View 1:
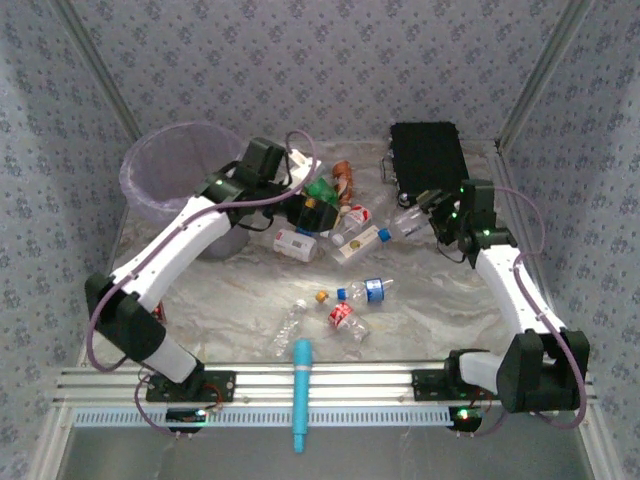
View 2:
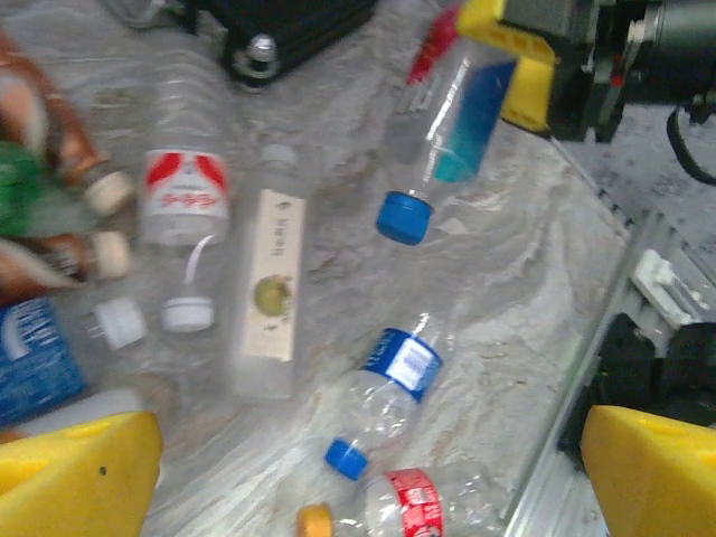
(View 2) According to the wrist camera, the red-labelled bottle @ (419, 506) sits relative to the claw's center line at 8.1 inches down.
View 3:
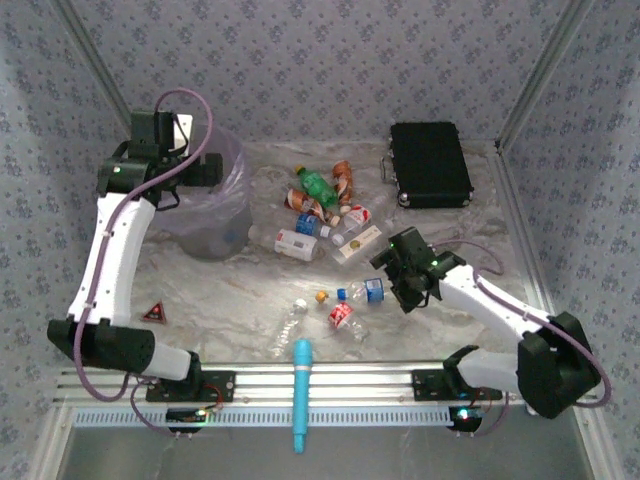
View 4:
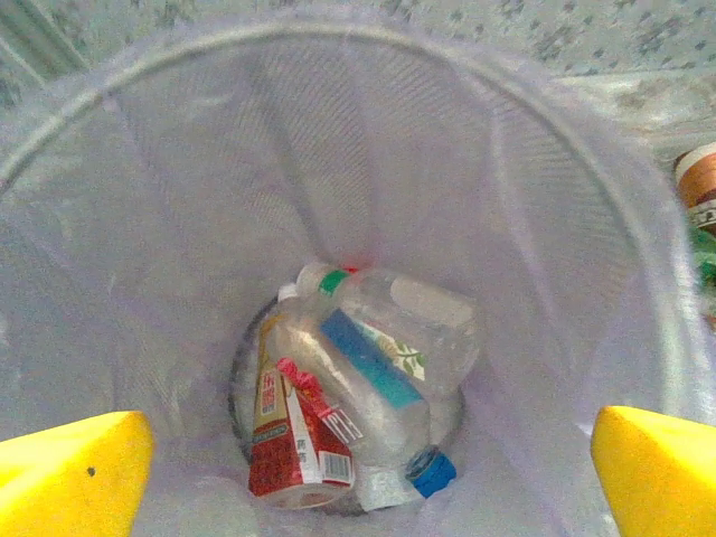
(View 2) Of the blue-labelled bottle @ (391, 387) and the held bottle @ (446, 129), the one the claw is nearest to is the held bottle.
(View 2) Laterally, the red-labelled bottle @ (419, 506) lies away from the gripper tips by 1.4 inches to the right.
